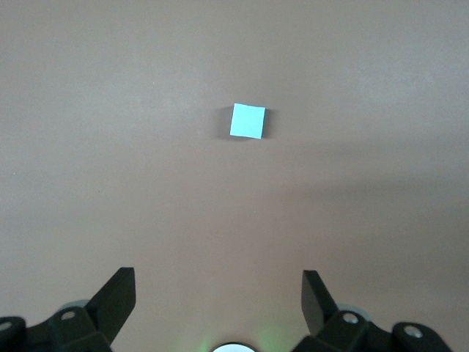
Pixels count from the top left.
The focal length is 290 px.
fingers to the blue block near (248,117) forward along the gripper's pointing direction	0.383 metres
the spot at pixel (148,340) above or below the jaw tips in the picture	below
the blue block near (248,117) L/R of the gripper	right
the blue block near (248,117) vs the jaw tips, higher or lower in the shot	higher
